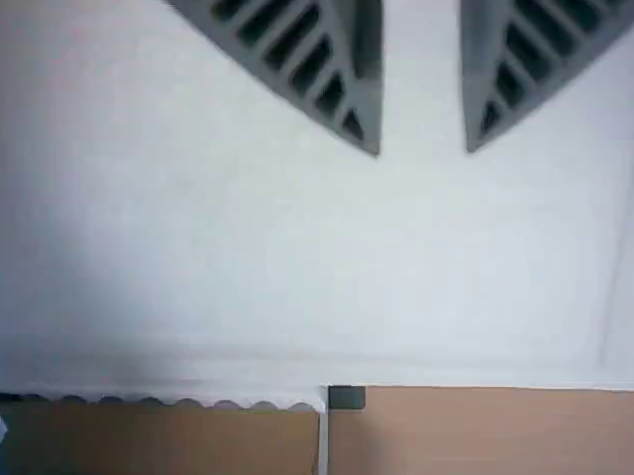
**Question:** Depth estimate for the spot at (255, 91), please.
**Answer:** The camera is 0.18 meters from the spot at (255, 91).

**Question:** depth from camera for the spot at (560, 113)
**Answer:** Around 0.18 meters.

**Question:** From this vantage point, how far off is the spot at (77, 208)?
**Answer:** 0.19 meters.

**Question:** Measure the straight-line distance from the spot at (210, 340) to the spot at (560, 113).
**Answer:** Straight line: 0.17 meters.

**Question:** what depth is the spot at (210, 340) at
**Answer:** Estimated at 0.20 meters.

